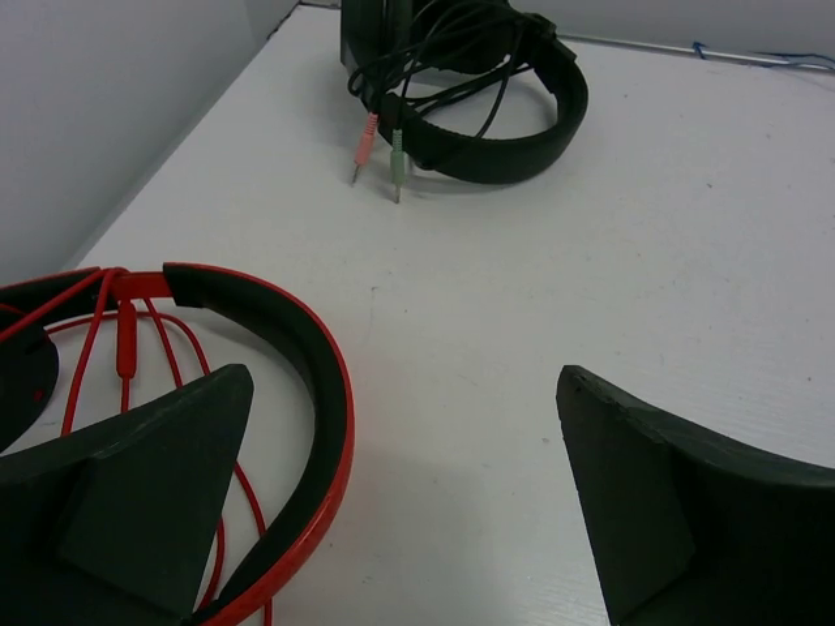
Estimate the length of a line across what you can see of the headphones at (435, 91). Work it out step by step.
Physical size: about 16.3 cm
Opposite edges: (350, 91), (587, 91)
Apparent size = 587 - 350 = 237 px
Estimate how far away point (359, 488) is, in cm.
22.5
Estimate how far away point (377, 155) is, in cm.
35.7
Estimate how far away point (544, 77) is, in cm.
38.2
